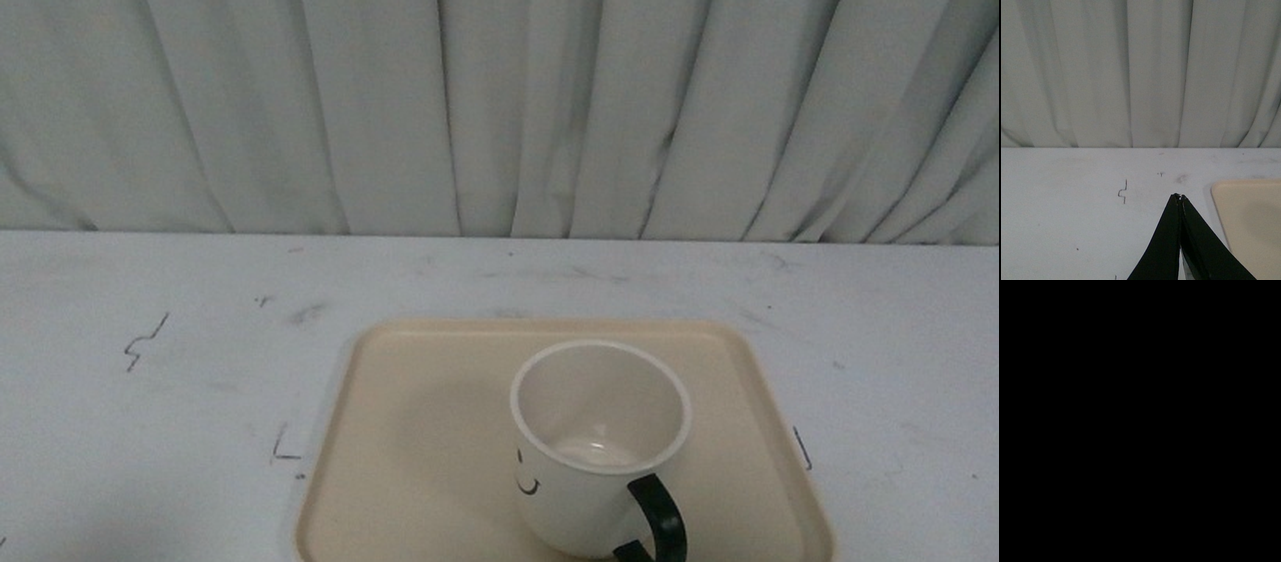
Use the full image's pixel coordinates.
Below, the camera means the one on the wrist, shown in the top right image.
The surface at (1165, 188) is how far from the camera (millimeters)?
483 mm.

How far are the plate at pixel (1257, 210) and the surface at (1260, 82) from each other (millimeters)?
273 mm.

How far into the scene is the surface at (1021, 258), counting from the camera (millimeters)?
359 mm.

